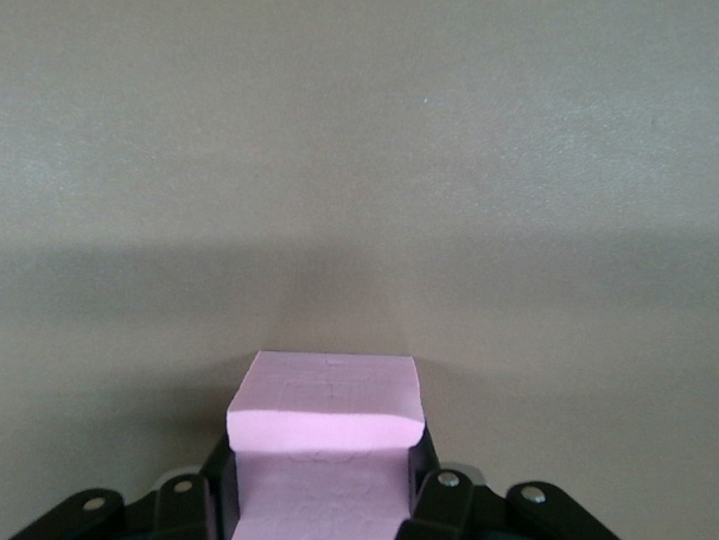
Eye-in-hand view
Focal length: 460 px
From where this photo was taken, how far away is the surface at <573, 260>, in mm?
~183 millimeters

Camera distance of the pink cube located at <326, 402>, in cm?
~13.2 centimeters

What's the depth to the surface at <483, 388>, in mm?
~189 millimeters

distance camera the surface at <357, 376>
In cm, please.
~15.5 centimeters

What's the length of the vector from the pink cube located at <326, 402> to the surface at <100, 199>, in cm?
~12.3 centimeters

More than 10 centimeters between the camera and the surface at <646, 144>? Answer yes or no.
yes

